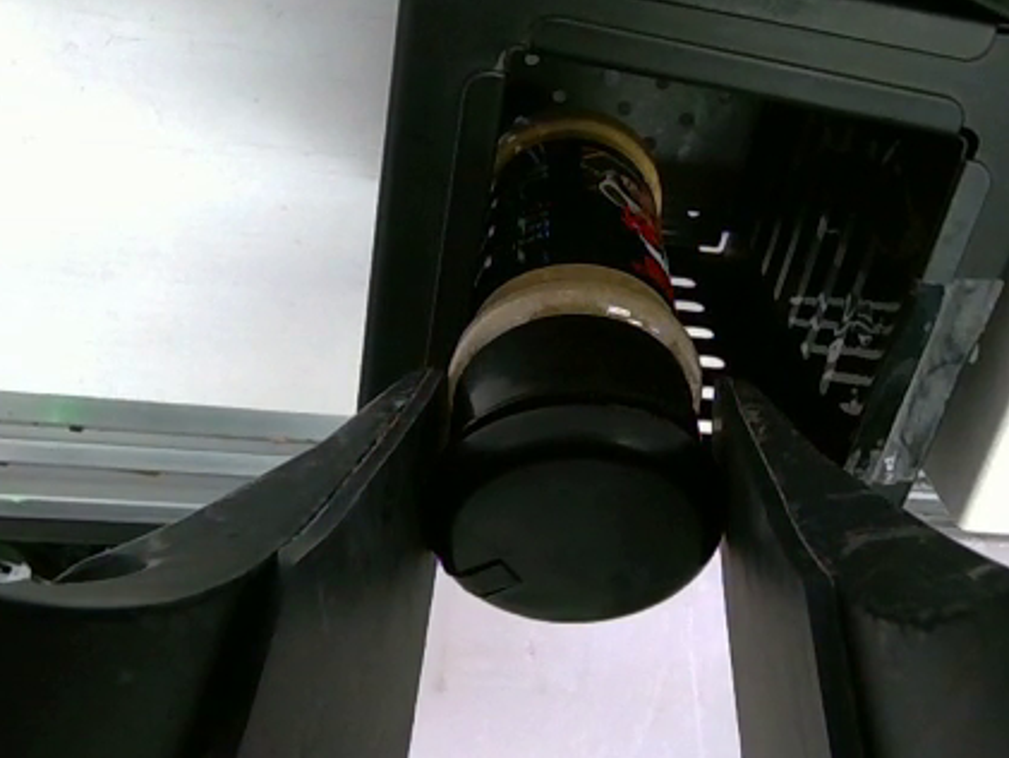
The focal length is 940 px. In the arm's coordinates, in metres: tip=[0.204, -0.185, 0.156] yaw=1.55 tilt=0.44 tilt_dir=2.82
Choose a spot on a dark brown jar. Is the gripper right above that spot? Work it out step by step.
Dark brown jar: at (581, 495)
Going straight down, the gripper lands at: (583, 393)
Error right in the image ≈ -0.003 m
Error up in the image ≈ 0.004 m
Image right, in the arm's axes = (cos(yaw), sin(yaw)) = (cos(1.55), sin(1.55)) = (0.021, 1.000)
Image up, in the arm's axes = (-sin(yaw), cos(yaw)) = (-1.000, 0.021)
Move = error right × image right + error up × image up = -0.003 × (0.021, 1.000) + 0.004 × (-1.000, 0.021) = (-0.004, -0.003) m
Target = tip + move = (0.204, -0.185) + (-0.004, -0.003) = (0.200, -0.188) m
Length of the move = √((-0.004)² + (-0.003)²) = 0.005 m
Lined up (within 0.02 m)? 0.005 < 0.02, so yes
